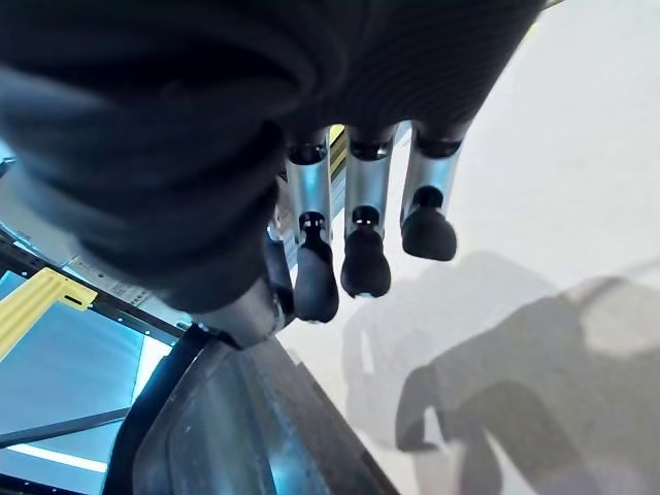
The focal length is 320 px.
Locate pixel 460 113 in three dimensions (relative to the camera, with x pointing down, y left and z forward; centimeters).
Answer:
(-3.7, -3.6, 8.0)

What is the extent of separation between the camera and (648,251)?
11.3cm

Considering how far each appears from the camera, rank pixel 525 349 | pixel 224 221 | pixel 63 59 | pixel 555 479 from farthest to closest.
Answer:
pixel 525 349
pixel 555 479
pixel 224 221
pixel 63 59

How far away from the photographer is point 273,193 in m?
0.072

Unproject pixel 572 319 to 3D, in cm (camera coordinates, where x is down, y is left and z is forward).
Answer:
(2.0, -9.6, 12.2)

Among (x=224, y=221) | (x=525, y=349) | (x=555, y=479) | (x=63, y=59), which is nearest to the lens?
(x=63, y=59)

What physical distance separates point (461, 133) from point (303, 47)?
0.201 ft

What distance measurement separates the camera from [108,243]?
0.202 ft

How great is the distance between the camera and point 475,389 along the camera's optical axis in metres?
0.136

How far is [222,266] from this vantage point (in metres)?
0.071

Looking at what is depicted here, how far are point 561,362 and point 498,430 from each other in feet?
0.110

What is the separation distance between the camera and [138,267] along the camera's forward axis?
65mm

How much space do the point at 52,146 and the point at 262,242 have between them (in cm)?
4.1

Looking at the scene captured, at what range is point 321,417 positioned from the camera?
11.8cm

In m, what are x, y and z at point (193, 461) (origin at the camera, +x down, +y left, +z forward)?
(0.073, 0.045, 0.121)

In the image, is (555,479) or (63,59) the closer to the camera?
(63,59)

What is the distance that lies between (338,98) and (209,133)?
35 mm

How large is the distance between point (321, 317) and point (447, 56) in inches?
3.19

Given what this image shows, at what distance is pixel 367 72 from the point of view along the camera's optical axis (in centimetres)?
6.7

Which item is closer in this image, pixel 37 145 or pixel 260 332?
pixel 37 145

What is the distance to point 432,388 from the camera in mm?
152

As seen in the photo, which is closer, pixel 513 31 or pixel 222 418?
pixel 513 31
